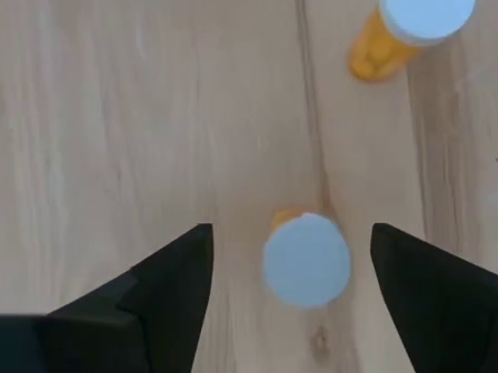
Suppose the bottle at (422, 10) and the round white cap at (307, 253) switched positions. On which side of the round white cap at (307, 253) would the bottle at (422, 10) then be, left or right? Left
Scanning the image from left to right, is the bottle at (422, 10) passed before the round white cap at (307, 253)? No
